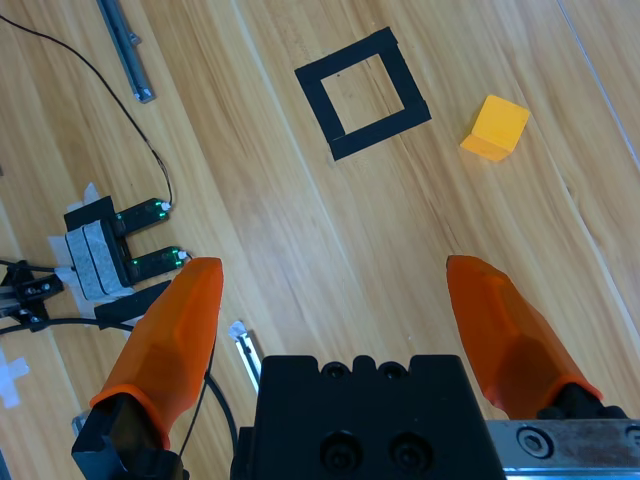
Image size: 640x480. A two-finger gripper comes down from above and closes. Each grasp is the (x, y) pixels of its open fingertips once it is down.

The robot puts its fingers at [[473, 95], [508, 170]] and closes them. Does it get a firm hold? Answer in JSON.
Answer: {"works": true}

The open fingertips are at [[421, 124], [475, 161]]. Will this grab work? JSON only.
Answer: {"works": false, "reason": "slips"}

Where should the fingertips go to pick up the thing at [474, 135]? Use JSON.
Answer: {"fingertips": [[458, 119], [519, 146]]}

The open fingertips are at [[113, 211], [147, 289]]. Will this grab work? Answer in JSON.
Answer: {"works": true}

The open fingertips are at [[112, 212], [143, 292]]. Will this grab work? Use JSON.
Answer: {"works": true}

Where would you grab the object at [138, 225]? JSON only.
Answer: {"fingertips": [[116, 209], [146, 291]]}

